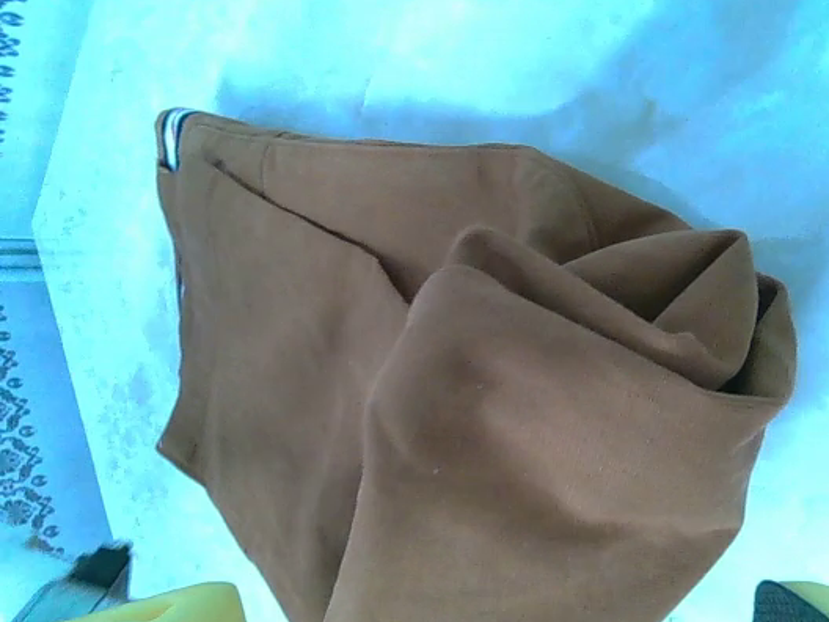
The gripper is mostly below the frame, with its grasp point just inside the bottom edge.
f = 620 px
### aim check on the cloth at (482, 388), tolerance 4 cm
Yep

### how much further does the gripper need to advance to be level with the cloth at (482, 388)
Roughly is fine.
0.04 m

